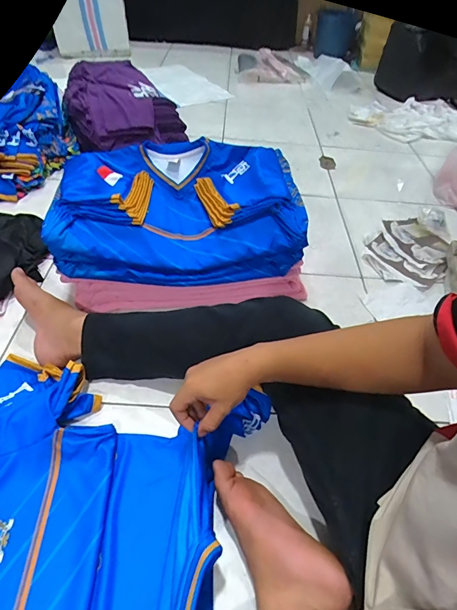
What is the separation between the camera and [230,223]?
0.773 m

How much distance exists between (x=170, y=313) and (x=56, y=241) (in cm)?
24.4

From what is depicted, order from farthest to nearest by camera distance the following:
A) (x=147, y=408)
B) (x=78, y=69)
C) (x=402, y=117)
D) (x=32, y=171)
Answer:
(x=402, y=117), (x=78, y=69), (x=32, y=171), (x=147, y=408)

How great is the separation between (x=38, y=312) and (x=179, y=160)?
464 millimetres

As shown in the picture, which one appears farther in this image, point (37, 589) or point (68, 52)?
point (68, 52)

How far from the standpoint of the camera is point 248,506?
515 millimetres

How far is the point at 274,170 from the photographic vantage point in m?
0.870

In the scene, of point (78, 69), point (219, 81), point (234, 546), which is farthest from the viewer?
point (219, 81)

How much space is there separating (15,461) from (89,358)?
0.202 metres

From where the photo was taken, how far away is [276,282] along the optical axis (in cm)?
86.1

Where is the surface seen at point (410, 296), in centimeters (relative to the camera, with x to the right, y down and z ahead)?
(46.3, -2.2, 95.1)

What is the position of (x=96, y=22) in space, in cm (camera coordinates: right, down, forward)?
(-69.4, -148.1, 196.2)

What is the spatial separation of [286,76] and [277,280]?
5.904 ft

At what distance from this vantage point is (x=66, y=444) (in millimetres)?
606

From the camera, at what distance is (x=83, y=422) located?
65.8cm

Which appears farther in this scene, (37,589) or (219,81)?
(219,81)

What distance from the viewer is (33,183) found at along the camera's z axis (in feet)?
3.795

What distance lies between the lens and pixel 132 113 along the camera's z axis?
47.78 inches

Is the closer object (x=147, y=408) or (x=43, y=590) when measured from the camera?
(x=43, y=590)

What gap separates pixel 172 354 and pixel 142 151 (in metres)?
0.487

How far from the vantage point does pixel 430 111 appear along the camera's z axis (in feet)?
6.253

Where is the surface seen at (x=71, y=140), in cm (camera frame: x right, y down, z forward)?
(-55.1, -57.6, 131.5)

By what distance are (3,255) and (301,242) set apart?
0.659 m
